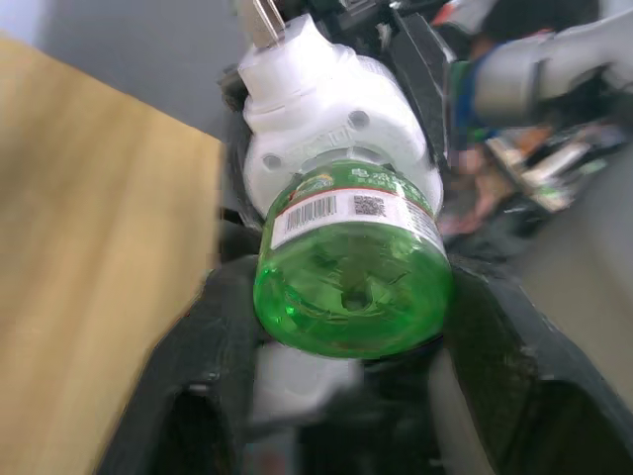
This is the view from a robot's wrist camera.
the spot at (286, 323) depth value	87 millimeters
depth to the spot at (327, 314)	86 millimeters
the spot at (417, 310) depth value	84 millimeters
